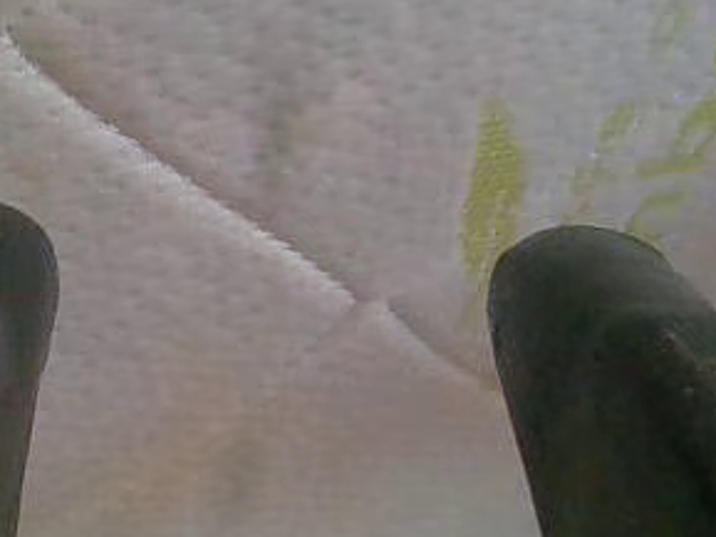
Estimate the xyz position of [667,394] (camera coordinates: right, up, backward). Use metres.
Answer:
(0.021, -0.009, -0.073)

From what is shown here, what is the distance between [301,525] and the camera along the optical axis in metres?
0.259

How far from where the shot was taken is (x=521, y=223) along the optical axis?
206 mm

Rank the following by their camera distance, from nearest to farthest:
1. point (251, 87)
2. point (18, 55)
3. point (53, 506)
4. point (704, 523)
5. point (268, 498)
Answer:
1. point (704, 523)
2. point (18, 55)
3. point (251, 87)
4. point (53, 506)
5. point (268, 498)

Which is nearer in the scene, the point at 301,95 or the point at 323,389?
the point at 301,95

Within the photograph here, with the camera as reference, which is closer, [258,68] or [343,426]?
[258,68]

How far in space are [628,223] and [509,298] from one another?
5.02 inches

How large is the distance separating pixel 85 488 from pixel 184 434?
25mm

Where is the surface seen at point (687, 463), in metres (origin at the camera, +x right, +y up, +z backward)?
(0.021, -0.013, -0.069)

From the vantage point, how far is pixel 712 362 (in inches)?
2.90

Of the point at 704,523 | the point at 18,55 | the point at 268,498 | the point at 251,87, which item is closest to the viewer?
the point at 704,523

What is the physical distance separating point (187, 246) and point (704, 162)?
0.110 meters

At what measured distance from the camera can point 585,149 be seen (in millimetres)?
196

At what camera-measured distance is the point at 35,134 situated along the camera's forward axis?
0.468 feet

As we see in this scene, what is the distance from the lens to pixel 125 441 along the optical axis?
0.672 feet

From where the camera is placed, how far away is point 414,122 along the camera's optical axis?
17.2cm

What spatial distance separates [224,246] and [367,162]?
29 millimetres

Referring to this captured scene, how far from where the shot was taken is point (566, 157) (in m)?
0.196

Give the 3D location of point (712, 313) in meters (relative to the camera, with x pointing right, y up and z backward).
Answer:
(0.026, -0.003, -0.080)

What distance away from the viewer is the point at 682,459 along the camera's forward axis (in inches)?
2.73

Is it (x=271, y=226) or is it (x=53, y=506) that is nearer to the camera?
(x=271, y=226)

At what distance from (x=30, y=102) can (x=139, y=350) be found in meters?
0.062

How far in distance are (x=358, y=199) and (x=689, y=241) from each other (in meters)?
0.091
